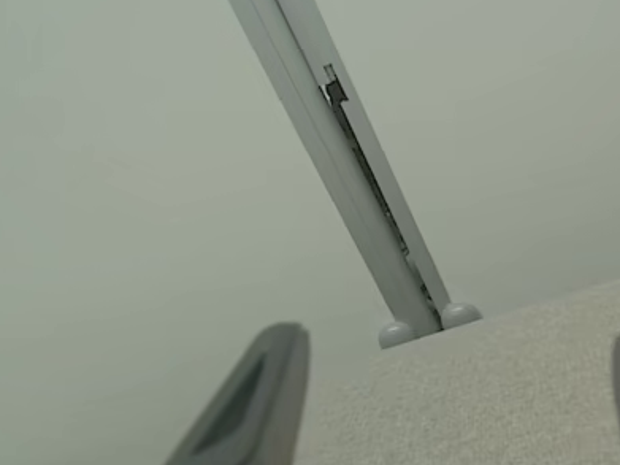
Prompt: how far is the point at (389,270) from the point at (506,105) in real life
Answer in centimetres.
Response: 19.9

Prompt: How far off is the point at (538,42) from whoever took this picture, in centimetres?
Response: 62.8

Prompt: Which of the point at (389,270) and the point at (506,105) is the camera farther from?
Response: point at (389,270)

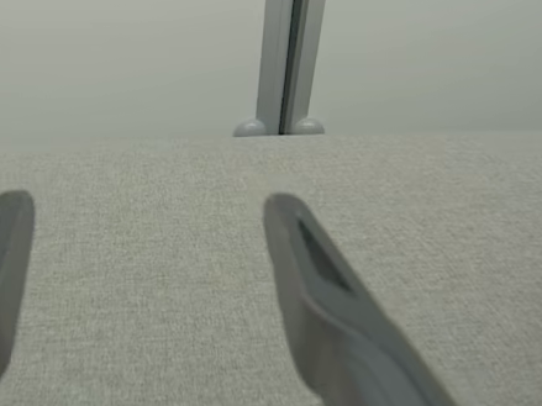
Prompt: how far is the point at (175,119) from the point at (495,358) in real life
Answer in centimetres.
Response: 50.7

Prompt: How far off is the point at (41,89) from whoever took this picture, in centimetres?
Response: 64.3

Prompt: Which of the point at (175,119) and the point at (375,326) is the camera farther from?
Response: point at (175,119)

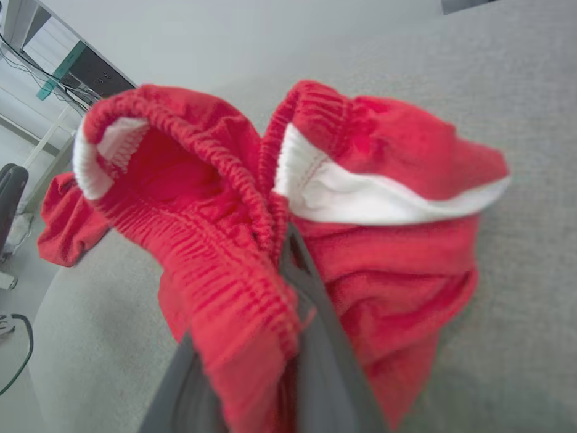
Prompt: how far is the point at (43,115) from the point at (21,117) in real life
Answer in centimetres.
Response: 15.6

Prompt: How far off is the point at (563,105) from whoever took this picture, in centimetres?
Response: 14.8

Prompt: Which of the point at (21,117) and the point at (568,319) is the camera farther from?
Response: point at (21,117)

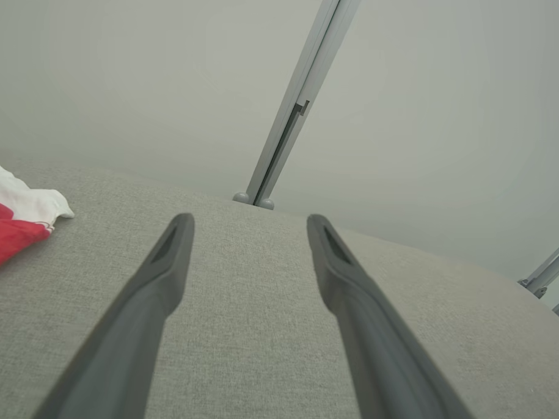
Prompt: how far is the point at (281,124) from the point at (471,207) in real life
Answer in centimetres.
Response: 62.4

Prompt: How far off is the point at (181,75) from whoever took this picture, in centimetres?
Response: 57.2

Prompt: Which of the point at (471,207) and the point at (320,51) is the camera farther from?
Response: point at (471,207)

